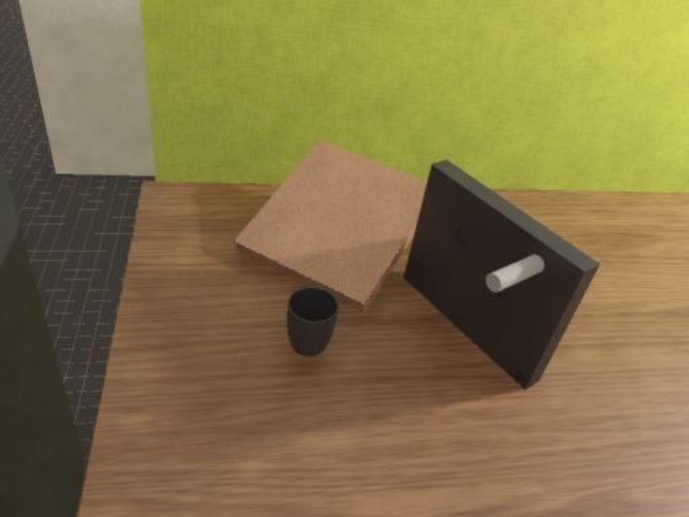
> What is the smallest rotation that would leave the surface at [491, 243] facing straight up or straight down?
around 90°
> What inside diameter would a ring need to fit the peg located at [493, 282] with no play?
around 1.6 centimetres
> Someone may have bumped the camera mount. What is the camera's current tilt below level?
around 38°
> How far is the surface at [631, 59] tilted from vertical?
around 0°
